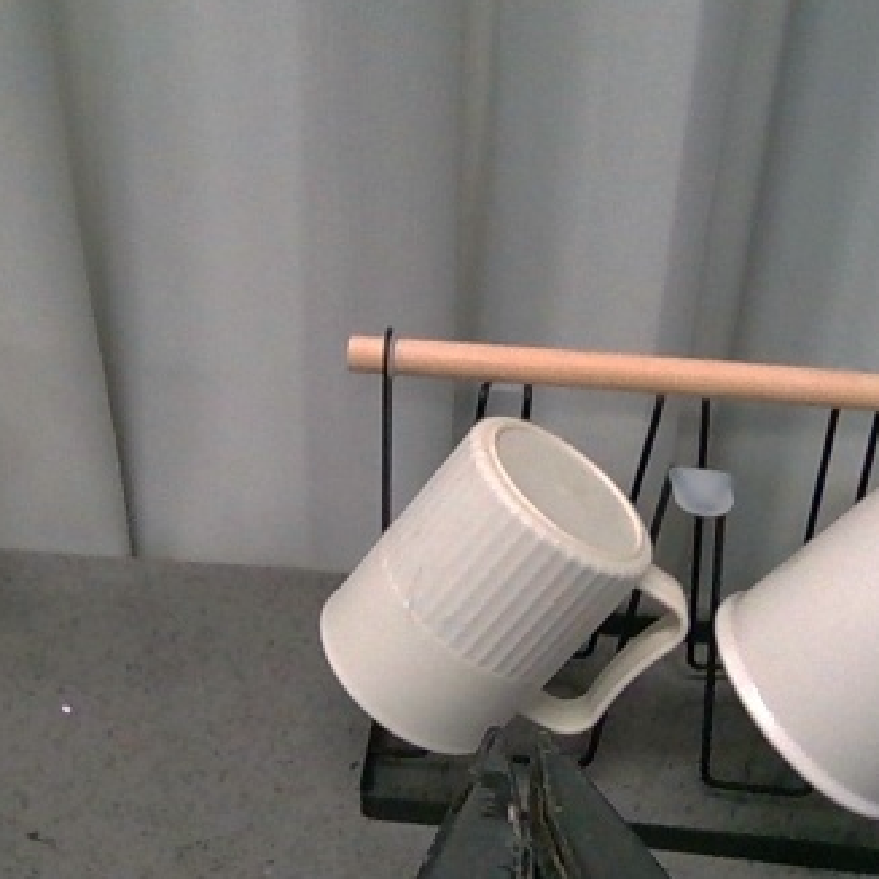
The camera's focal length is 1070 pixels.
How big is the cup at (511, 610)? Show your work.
Actual size ≈ 11.4 cm
Endpoints: (405, 737), (617, 487)
Apparent size = √((617 - 405)² + (737 - 487)²) = 328 px
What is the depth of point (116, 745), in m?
0.46
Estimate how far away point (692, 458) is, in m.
0.43
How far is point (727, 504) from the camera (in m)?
0.34
